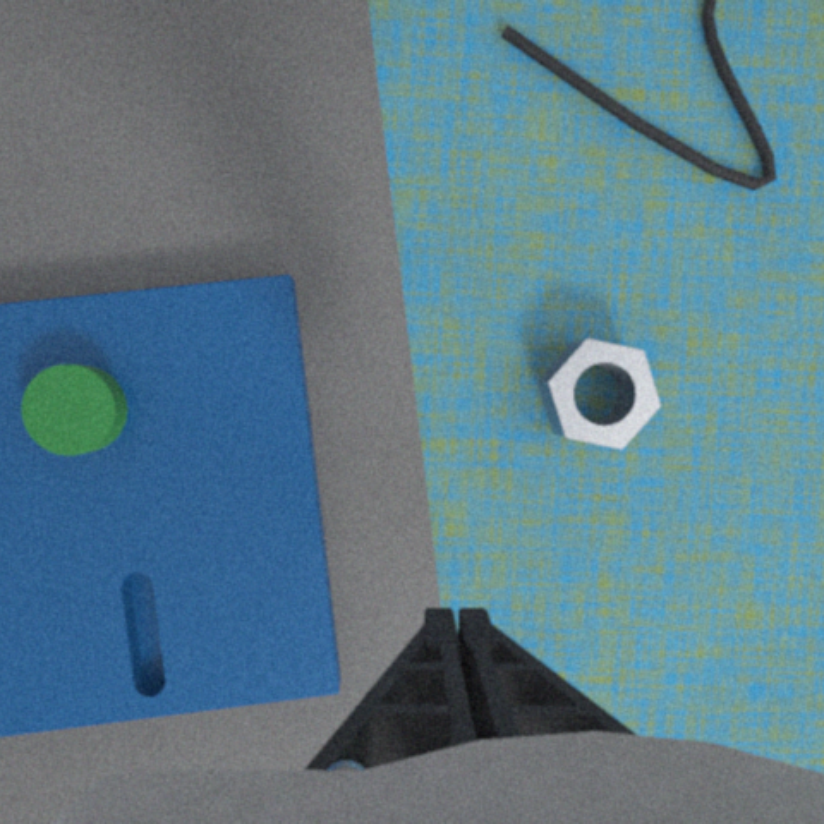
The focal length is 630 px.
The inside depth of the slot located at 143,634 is 0.8 centimeters.
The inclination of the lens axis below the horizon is 87 deg.
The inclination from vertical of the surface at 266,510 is 90 deg.
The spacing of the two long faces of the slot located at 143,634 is 1.0 centimeters.
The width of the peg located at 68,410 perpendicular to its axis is 2.8 centimeters.
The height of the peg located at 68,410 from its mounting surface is 0.9 centimeters.
